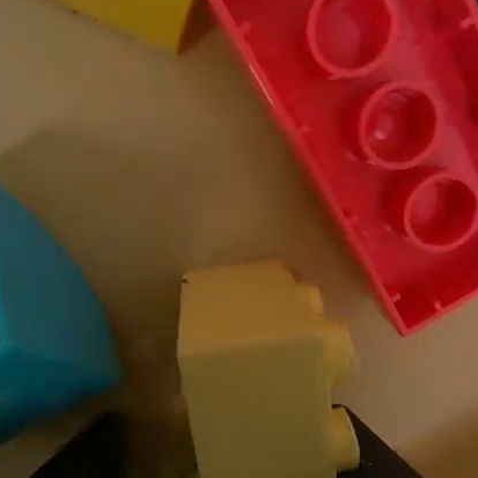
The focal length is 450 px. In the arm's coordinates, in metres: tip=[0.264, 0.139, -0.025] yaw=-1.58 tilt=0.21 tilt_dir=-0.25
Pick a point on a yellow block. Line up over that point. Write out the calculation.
Yellow block: at (262, 358)
Where the gripper would land: (224, 433)
Gap right in the picture ~ 0.004 m
Gap up in the picture ~ 0.031 m
Picture right, in the arm's axes = (cos(yaw), sin(yaw)) = (cos(-1.58), sin(-1.58)) = (-0.009, -1.000)
Picture up, in the arm's axes = (-sin(yaw), cos(yaw)) = (1.000, -0.009)
Move = gap right * picture right + gap up * picture up = 0.004 * (-0.009, -1.000) + 0.031 * (1.000, -0.009) = (0.031, -0.004) m
Goal = tip + move = (0.264, 0.139) + (0.031, -0.004) = (0.295, 0.135) m
Distance to move = sqrt(0.031**2 + (-0.004)**2) = 0.031 m
Lined up before the move (within 0.02 m)? 0.031 >= 0.02, so no
